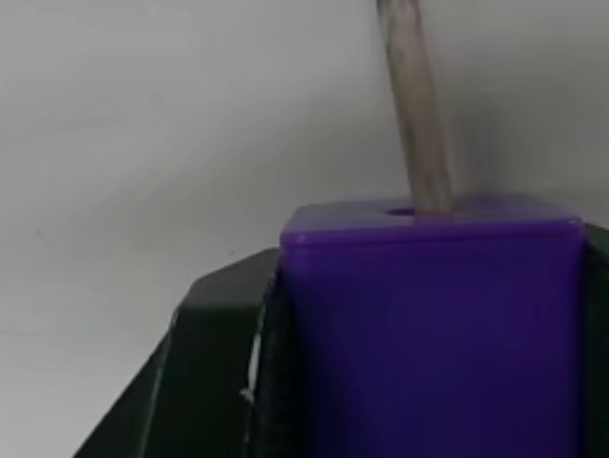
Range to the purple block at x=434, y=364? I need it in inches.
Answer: That's 3.4 in.
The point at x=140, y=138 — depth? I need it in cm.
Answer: I'd say 11.6 cm.
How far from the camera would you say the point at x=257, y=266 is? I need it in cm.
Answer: The camera is 8.9 cm from the point at x=257, y=266.
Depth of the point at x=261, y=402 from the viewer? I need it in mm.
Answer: That's 69 mm.
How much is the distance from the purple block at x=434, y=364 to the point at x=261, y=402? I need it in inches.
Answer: About 0.9 in apart.
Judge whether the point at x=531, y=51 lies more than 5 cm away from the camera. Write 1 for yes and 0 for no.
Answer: 1
